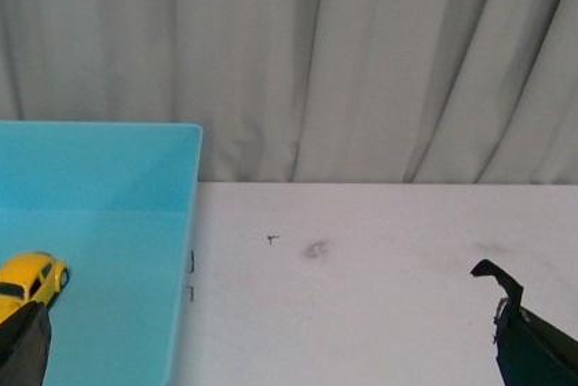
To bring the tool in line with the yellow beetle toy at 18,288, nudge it left.
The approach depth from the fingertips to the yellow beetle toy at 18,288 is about 237 millimetres.
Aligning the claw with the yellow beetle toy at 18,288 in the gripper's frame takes 152 millimetres to the left and 196 millimetres down.
